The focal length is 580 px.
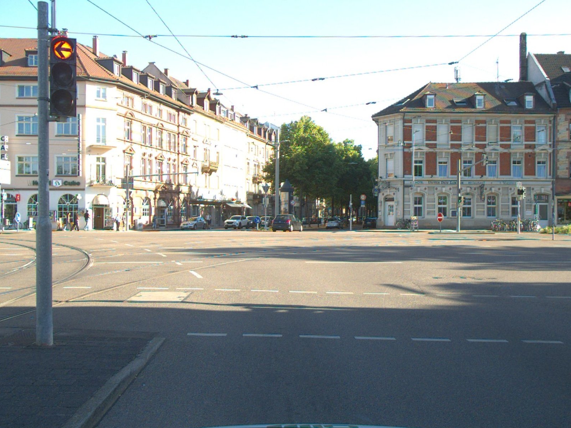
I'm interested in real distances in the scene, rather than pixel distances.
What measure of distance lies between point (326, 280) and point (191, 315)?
4938mm

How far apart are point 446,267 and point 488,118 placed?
154 ft

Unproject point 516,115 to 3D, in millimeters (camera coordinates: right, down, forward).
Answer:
(23353, -9498, 58232)

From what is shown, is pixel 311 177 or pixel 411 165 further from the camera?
pixel 311 177

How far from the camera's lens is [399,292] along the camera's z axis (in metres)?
10.9

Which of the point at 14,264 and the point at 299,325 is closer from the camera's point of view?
the point at 299,325

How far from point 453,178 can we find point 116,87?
3520 cm

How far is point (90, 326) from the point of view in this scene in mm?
7219

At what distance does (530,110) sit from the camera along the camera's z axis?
58113mm

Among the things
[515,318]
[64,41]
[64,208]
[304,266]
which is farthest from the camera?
[64,208]

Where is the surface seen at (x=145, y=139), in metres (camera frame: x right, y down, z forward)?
(-15.95, -8.04, 65.40)

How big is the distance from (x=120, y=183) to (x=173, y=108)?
15.6 m

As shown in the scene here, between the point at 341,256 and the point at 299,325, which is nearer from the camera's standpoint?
the point at 299,325

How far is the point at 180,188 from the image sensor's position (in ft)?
240

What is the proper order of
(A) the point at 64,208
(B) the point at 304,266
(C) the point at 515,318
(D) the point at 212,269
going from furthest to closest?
1. (A) the point at 64,208
2. (B) the point at 304,266
3. (D) the point at 212,269
4. (C) the point at 515,318

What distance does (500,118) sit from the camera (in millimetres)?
58228

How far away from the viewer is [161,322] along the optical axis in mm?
7585

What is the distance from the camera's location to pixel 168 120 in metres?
70.6

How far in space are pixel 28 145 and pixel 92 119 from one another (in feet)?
22.3

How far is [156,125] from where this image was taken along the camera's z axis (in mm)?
67783

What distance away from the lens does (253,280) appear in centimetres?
1209

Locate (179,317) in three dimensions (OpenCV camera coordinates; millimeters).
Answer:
(-1461, 1360, 7924)

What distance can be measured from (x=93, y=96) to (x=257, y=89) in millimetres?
42425
